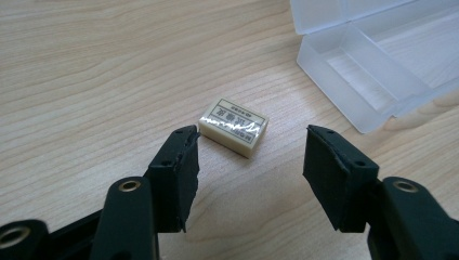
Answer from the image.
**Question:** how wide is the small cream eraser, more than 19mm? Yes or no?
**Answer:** yes

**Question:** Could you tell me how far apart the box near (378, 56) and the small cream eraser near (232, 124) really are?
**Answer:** Close to 111mm.

